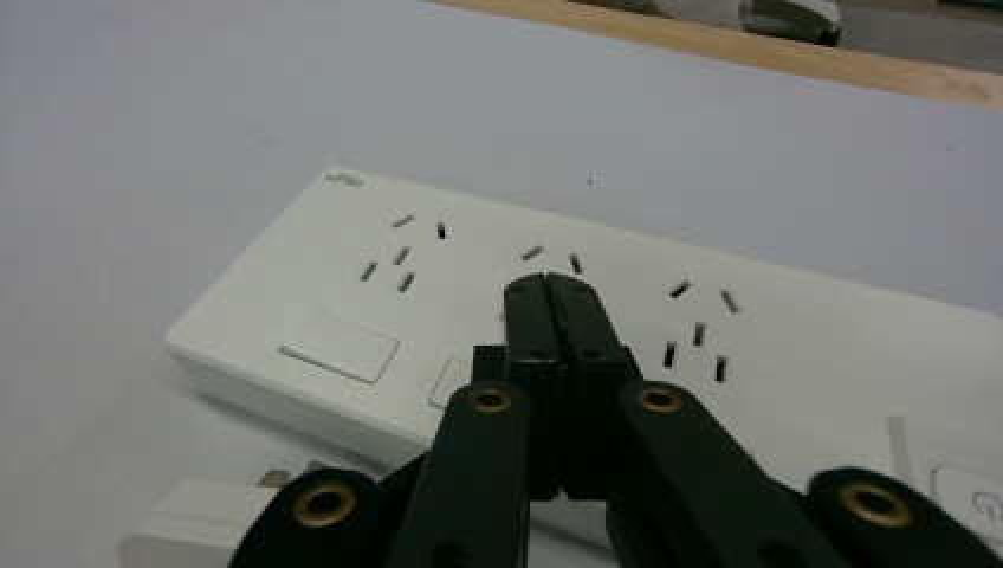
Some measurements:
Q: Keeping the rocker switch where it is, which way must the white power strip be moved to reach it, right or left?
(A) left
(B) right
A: (A)
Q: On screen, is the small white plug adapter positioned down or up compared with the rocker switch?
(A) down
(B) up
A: (A)
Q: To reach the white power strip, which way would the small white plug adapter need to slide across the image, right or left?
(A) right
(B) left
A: (A)
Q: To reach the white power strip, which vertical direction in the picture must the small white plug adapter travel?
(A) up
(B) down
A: (A)
